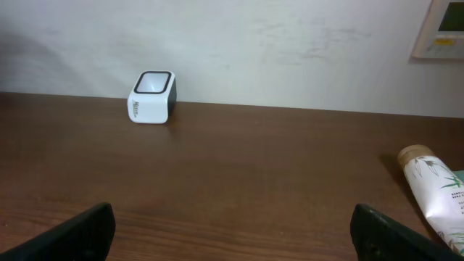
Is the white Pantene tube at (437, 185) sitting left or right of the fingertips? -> right
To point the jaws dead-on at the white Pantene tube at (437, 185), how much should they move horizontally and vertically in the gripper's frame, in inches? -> right by 10.8; down by 5.0
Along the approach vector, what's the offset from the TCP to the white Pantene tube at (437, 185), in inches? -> 7.1
